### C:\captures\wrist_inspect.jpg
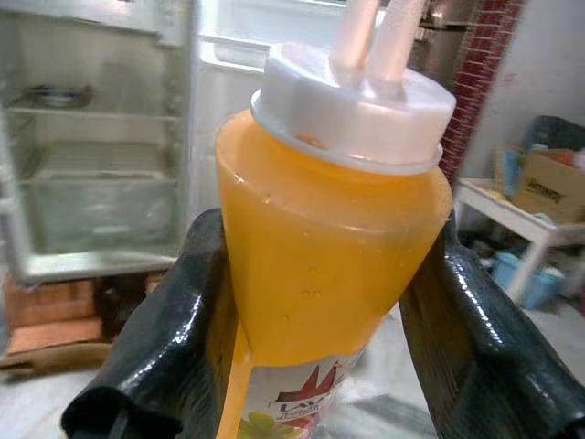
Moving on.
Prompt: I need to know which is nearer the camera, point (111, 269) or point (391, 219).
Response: It's point (391, 219).

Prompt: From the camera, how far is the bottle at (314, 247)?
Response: That's 2.4 in.

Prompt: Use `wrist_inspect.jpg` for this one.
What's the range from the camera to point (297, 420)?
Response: Point (297, 420) sits about 4.1 in away.

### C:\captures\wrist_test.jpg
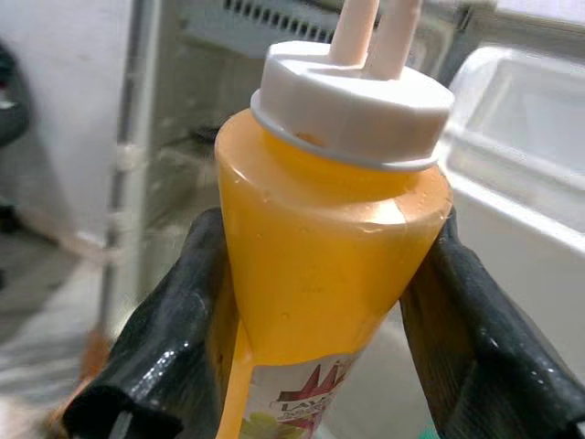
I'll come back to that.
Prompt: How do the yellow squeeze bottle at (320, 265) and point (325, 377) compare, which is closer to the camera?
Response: It's the yellow squeeze bottle at (320, 265).

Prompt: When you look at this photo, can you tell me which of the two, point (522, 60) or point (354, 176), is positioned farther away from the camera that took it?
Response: Point (522, 60) is further away.

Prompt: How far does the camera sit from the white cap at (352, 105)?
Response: The depth is 2.2 in.

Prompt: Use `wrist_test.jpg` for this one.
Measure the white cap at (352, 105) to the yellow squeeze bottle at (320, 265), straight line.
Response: I'd say 1.0 in.

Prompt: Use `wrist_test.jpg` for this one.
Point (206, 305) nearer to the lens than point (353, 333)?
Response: yes

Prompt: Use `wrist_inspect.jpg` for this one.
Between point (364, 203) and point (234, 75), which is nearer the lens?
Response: Going with point (364, 203).

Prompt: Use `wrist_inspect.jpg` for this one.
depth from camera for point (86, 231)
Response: Estimated at 39.9 in.

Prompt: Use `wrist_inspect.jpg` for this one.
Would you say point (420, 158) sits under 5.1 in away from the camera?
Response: yes

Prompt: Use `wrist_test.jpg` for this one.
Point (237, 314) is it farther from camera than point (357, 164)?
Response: yes

